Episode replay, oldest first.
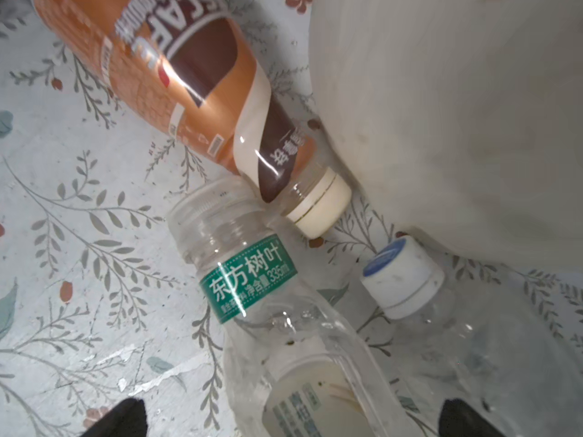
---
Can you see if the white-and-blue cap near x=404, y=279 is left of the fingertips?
no
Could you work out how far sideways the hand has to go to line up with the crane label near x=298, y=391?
0.3 centimetres to the right
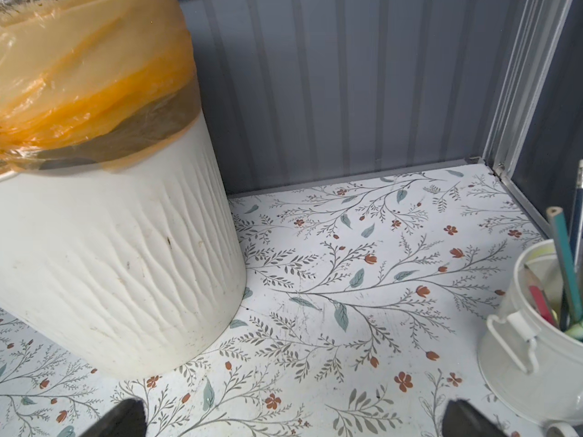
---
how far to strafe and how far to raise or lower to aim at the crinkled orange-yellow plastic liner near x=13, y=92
13.1 centimetres to the left, 8.1 centimetres up
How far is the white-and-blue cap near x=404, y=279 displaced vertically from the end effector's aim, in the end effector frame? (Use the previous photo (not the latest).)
1.8 centimetres up
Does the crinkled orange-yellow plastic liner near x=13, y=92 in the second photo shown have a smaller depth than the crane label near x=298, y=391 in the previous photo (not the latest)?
no
